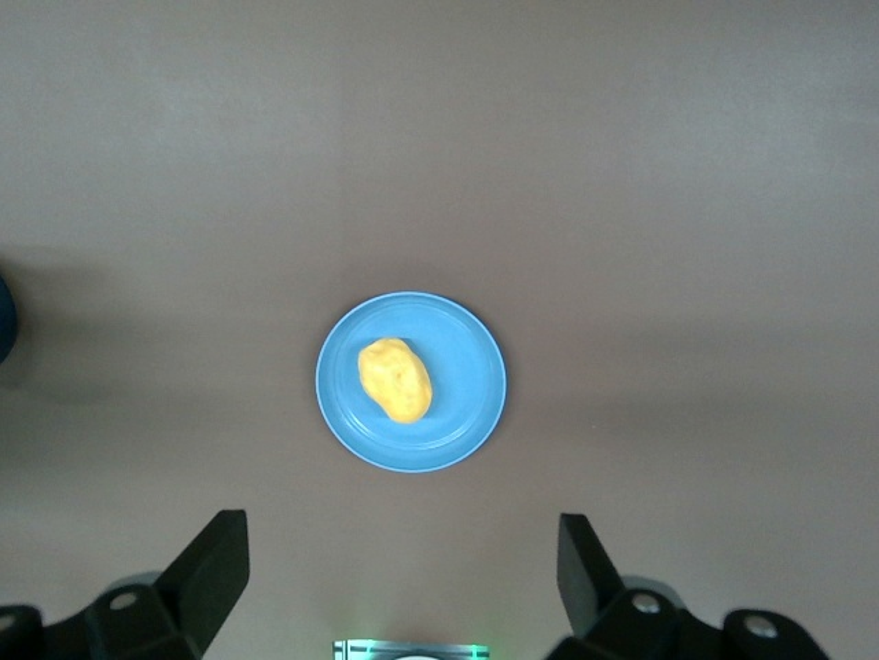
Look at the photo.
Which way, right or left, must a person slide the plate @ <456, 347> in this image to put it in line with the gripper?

Left

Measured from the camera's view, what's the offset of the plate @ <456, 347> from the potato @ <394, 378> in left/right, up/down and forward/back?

Right by 6.1 centimeters, up by 2.9 centimeters and forward by 4.2 centimeters

